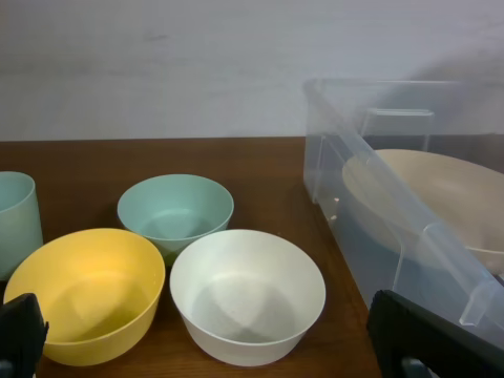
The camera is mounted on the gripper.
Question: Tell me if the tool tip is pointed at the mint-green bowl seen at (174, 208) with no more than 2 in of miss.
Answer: No.

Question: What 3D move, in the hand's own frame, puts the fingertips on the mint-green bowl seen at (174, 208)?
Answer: 4.2 cm left, 13.1 cm down, 29.2 cm forward.

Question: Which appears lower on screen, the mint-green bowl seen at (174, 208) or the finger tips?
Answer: The finger tips.

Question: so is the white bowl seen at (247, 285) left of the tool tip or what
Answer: No.

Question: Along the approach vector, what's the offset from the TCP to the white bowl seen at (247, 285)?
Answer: ~17.5 cm.

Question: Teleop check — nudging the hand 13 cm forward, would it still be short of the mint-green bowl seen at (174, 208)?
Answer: Yes.

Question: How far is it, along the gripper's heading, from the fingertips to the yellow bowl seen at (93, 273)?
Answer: ~18.3 cm.

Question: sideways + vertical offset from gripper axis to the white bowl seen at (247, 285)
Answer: 3.5 cm right, 14.7 cm down.

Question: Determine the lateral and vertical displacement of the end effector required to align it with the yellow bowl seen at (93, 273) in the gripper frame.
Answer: 10.9 cm left, 14.0 cm down.

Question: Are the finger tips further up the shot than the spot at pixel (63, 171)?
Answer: No.

